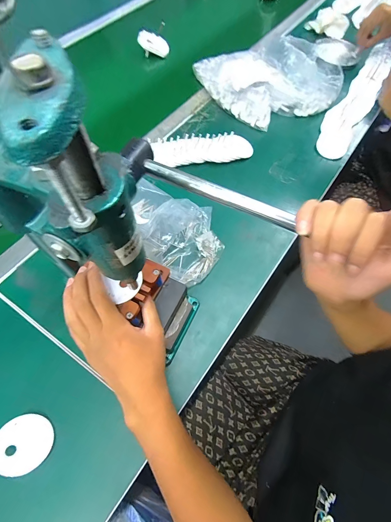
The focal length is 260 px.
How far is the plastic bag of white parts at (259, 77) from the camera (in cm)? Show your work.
Edge pixels: (217, 104), (341, 67)
Physical span ≈ 30.9 cm
Apparent span = √((341 - 217)² + (104 - 67)²) = 129 px
Depth = focal length · physical span / apparent span = 260 · 30.9 / 129 = 62.3 cm
